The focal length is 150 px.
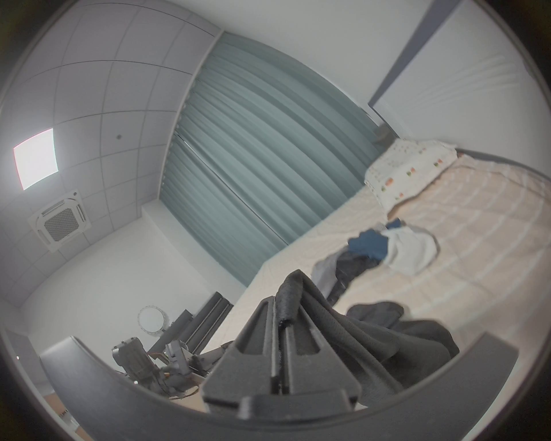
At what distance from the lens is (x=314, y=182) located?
5.086 ft

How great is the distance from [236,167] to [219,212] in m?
0.81

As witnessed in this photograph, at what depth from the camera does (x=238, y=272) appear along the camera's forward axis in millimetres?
2798

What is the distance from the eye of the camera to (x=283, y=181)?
1673 mm

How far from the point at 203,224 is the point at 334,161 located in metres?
2.35

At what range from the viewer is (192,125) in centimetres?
176.8

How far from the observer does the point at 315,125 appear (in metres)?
1.30

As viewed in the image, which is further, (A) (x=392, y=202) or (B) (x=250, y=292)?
(B) (x=250, y=292)

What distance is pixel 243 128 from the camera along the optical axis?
1557 mm

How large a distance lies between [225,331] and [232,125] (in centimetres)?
212.5

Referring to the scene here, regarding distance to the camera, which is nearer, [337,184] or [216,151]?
[337,184]

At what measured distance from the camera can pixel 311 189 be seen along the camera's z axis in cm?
159.4

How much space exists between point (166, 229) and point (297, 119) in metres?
3.00

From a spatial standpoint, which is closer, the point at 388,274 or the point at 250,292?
the point at 388,274

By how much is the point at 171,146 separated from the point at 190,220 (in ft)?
4.64

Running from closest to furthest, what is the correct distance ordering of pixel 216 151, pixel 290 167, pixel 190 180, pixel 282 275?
pixel 282 275 → pixel 290 167 → pixel 216 151 → pixel 190 180

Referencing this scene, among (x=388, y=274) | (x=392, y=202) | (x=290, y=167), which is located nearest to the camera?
(x=388, y=274)

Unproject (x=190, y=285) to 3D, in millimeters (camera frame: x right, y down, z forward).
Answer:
(-1690, 1302, 2591)

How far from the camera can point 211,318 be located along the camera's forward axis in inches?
87.46

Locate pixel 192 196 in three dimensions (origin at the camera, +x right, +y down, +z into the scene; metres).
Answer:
(-1.429, -0.418, 2.353)

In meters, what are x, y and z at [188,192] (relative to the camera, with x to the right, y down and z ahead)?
(-1.519, -0.489, 2.358)

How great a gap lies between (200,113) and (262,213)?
5.458 feet

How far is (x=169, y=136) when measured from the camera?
1.93m
